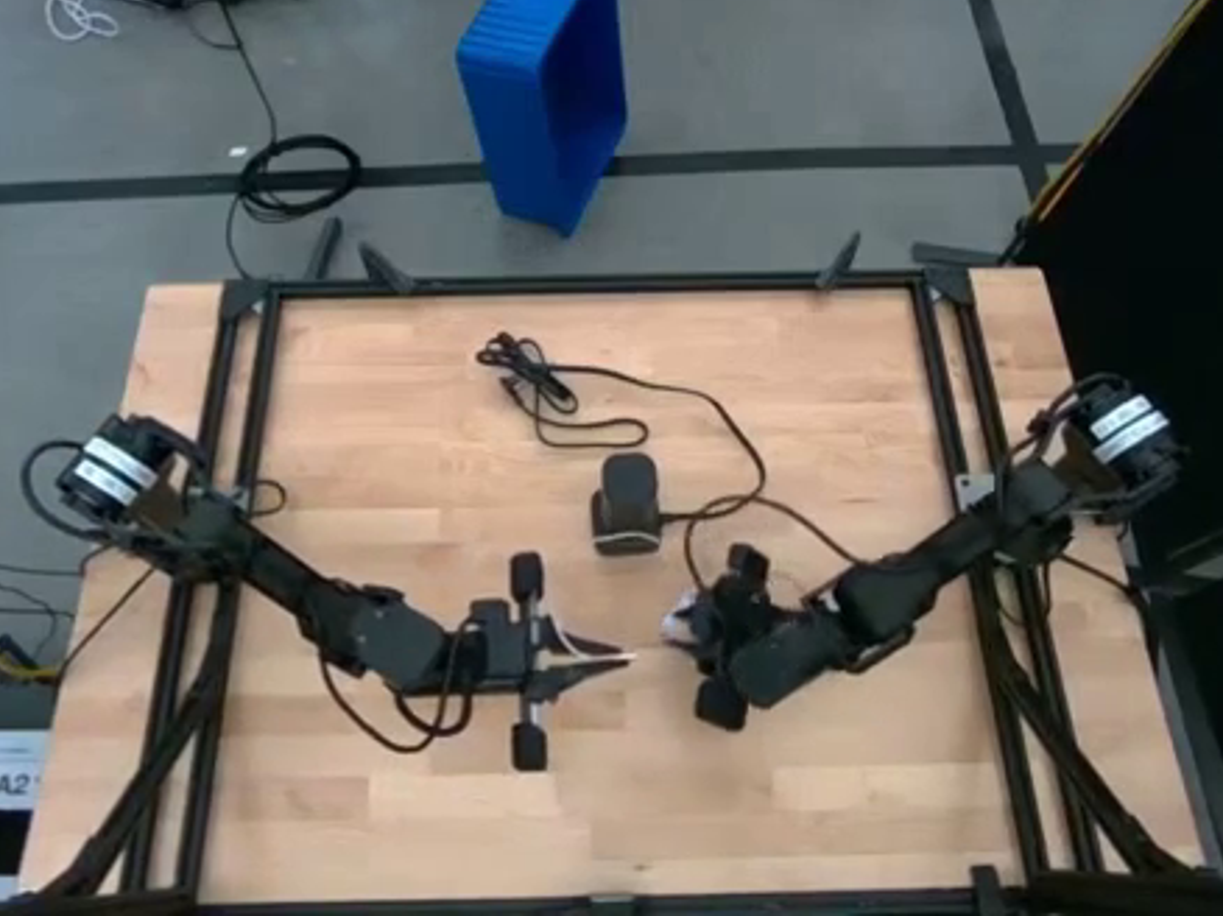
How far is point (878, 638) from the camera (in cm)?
78.1
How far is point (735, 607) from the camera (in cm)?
86.0
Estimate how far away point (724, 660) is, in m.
0.832
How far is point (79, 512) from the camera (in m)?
0.664
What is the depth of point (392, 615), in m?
0.721
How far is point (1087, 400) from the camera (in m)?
0.694
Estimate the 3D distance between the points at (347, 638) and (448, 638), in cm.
8.7
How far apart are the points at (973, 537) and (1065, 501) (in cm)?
7.6
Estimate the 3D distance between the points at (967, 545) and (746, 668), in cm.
21.6
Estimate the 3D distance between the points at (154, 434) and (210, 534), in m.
0.092
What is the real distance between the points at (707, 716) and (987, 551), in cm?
31.2
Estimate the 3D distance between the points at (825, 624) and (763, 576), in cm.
14.3
